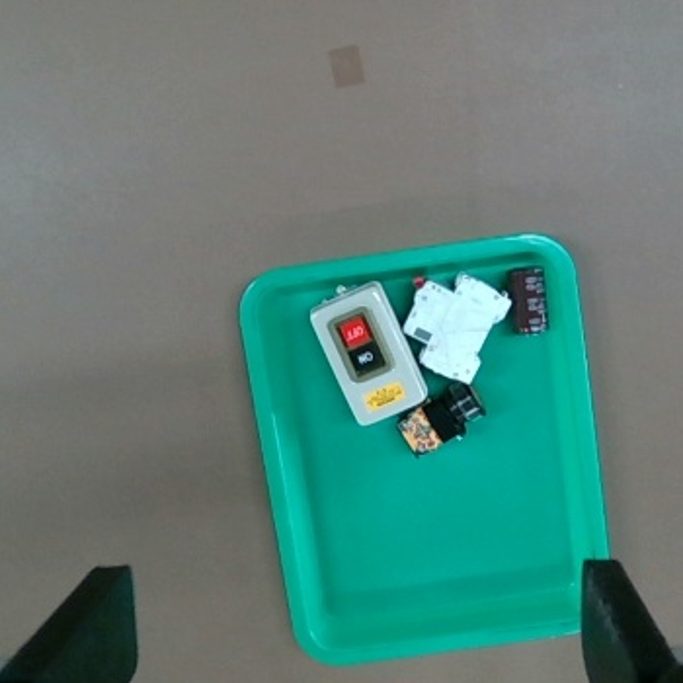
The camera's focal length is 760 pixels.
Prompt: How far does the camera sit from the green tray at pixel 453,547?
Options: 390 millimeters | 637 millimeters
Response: 637 millimeters

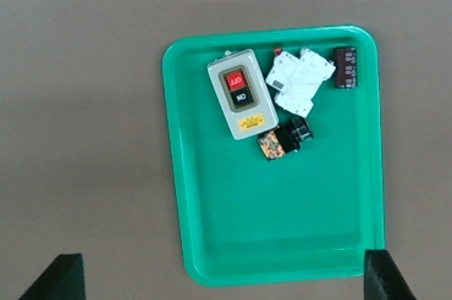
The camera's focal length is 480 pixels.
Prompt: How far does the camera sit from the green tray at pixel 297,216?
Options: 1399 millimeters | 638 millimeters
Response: 638 millimeters

